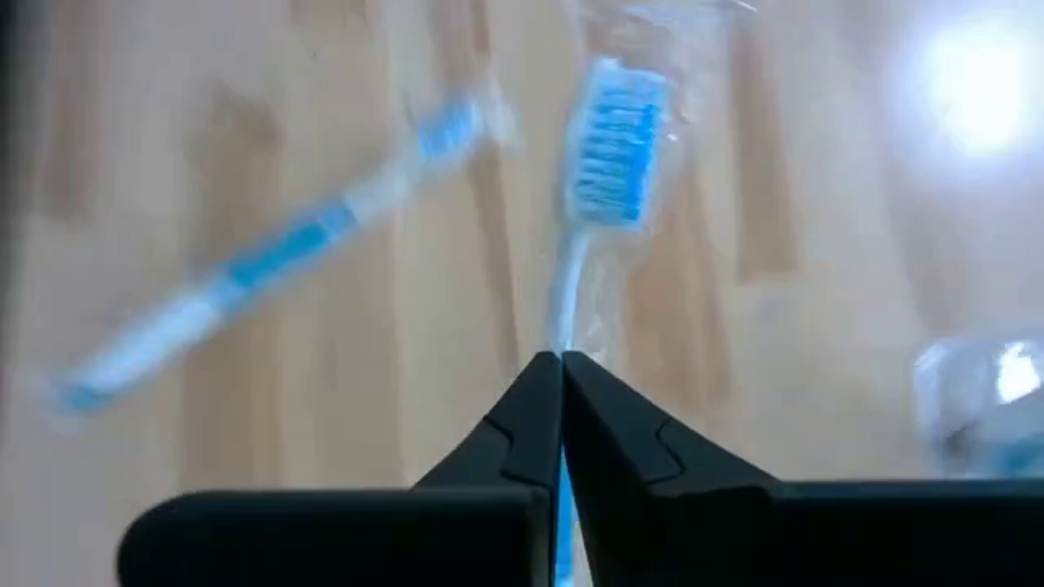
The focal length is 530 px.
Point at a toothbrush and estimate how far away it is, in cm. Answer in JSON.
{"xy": [186, 318], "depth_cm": 17.8}
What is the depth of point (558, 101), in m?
0.212
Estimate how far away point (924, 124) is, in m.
0.234
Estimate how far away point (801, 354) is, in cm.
20.8
